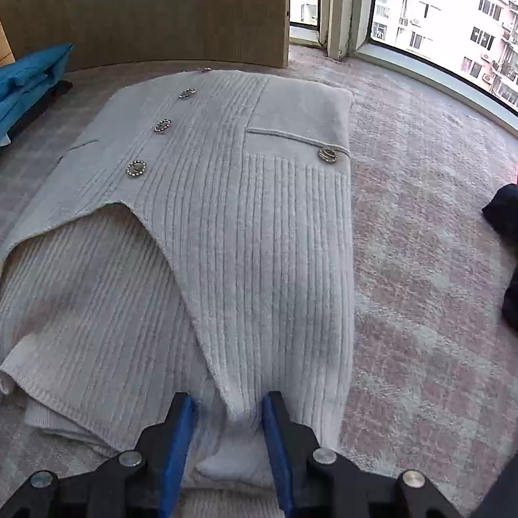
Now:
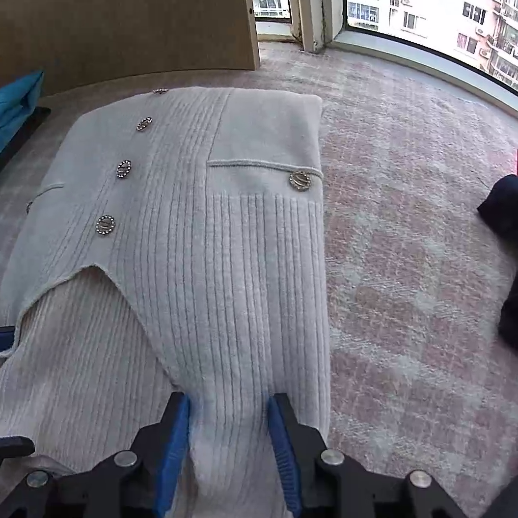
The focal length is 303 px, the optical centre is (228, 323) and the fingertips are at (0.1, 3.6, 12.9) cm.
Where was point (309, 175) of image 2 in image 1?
[337, 152]
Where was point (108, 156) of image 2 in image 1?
[148, 116]
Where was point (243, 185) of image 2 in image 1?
[278, 151]
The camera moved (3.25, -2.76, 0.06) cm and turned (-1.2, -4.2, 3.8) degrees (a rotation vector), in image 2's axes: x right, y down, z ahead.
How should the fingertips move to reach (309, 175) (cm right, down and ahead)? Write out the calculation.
In image 1: (337, 152)
Lens distortion: too large to triangulate
Estimated depth: about 14.7 cm
Right of the camera: about 4.4 cm
Down from the camera: about -8.1 cm
Offset = (right, down, depth) - fingertips = (4.4, -8.1, 14.7) - (0.1, 3.6, 12.9) = (4.3, -11.7, 1.8) cm
If I closed now, would that point be between the fingertips? no
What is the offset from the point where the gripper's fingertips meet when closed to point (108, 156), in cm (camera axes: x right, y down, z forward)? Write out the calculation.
In image 1: (148, 116)
Lens distortion: too large to triangulate
Estimated depth: about 17.5 cm
Right of the camera: about -8.4 cm
Down from the camera: about -11.6 cm
Offset = (right, down, depth) - fingertips = (-8.4, -11.6, 17.5) - (0.1, 3.6, 12.9) = (-8.5, -15.2, 4.6) cm
If I closed now, would that point be between the fingertips? no
